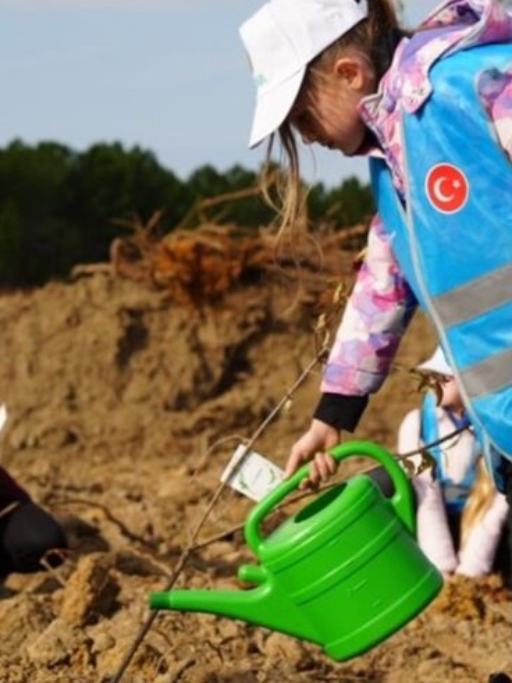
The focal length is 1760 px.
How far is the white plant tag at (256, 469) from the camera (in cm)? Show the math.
Edges: (231, 455), (279, 485)
Physical size ≈ 11.8 cm
Size in pixels = √((279 - 231)² + (485 - 455)²) = 57 px
Depth = focal length · physical size / size in pixels = 1760 · 11.8 / 57 = 364.4 cm
